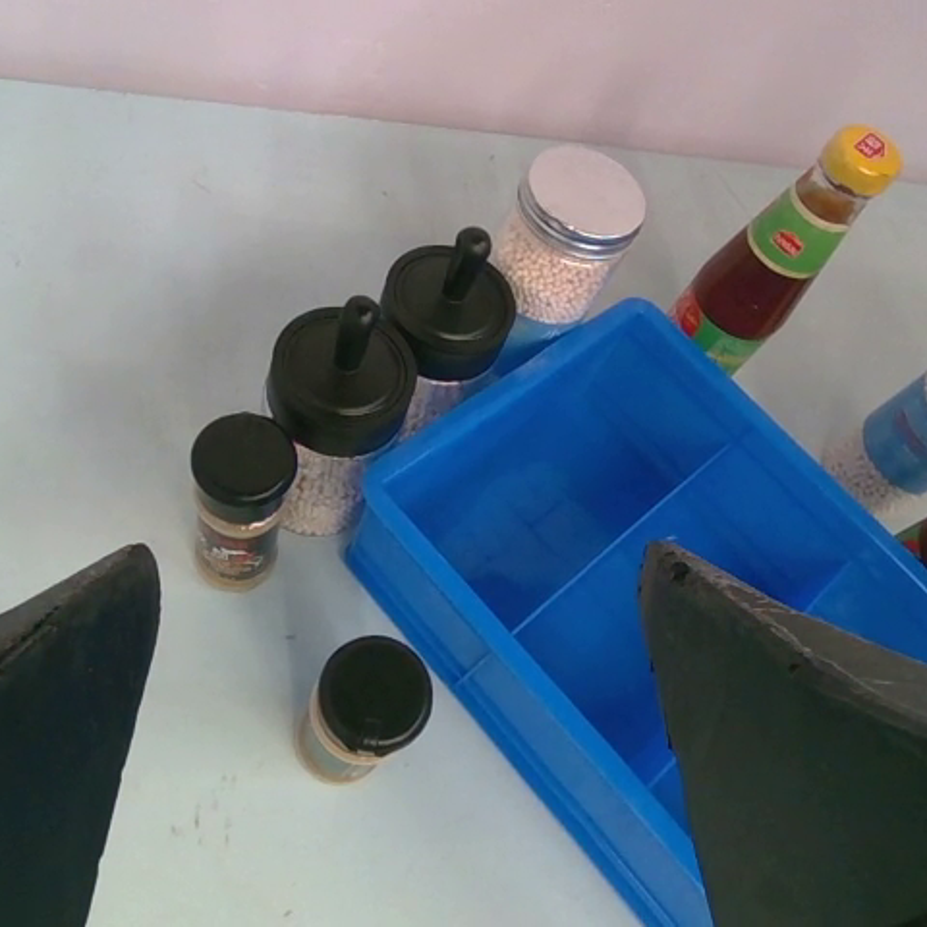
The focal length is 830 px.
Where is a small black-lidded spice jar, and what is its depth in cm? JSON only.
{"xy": [246, 464], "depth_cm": 32.1}
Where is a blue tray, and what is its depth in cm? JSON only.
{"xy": [615, 452], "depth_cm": 48.3}
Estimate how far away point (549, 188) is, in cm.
36.6
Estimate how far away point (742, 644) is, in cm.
10.3
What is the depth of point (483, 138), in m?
0.60
